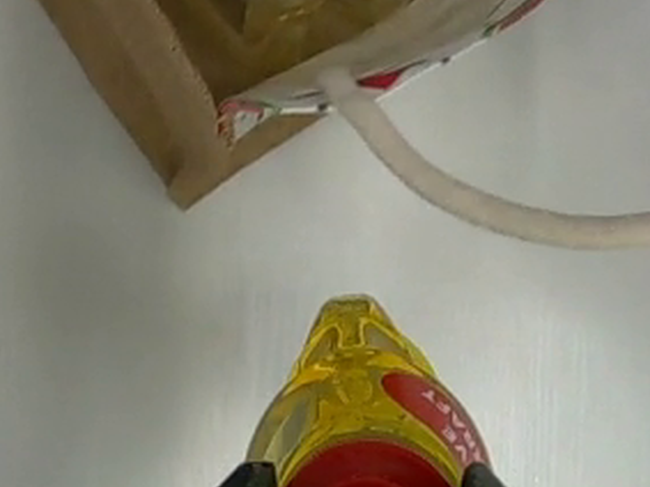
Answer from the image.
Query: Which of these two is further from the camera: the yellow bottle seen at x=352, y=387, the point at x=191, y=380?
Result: The point at x=191, y=380
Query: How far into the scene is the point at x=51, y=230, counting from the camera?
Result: 42.0cm
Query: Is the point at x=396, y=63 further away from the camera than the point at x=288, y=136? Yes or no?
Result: No
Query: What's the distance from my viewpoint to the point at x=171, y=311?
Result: 42.8cm
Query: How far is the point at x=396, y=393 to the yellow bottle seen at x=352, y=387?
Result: 0.8cm
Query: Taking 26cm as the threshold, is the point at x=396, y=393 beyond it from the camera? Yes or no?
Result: No
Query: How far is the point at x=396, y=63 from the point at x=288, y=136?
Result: 13.4cm
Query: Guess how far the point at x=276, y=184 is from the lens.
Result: 44.0cm
